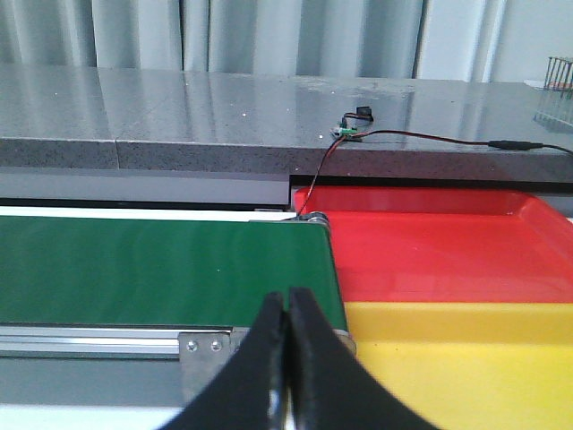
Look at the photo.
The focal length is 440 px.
Prompt: State the gripper-frame displacement from the fingertips to the yellow tray seen at (488, 366). I need it in centimetres.
Response: Right by 15.8 cm, down by 17.3 cm, forward by 18.9 cm.

Prompt: To center the gripper on the red tray seen at (408, 244), go left or right?
Response: Right.

